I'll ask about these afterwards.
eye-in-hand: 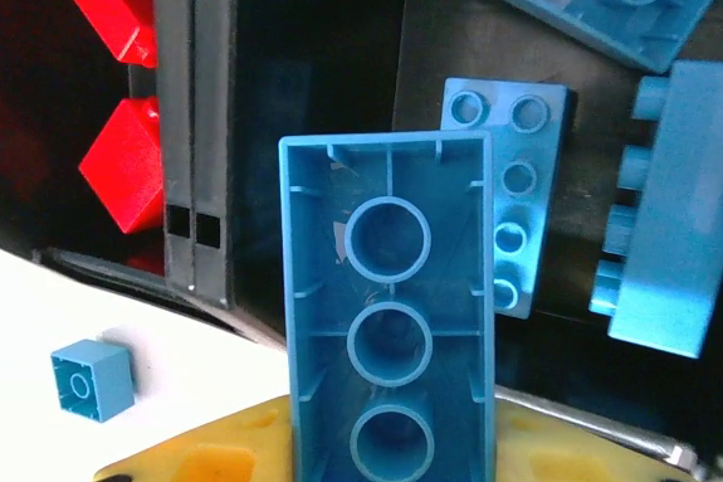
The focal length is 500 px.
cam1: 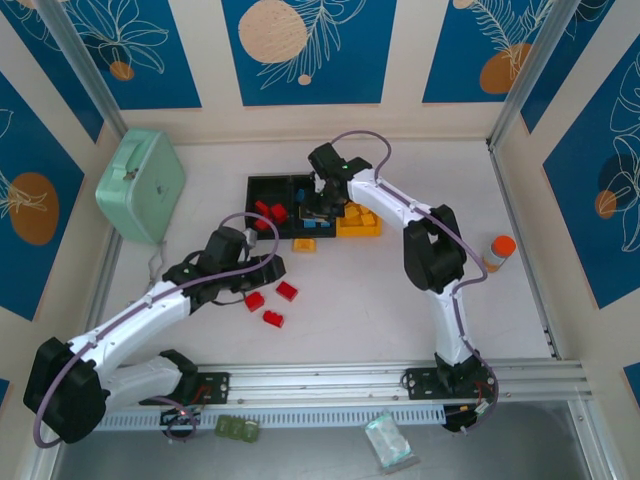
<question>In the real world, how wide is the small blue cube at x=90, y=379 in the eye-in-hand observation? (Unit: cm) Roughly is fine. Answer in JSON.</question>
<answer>{"result_cm": 4}</answer>
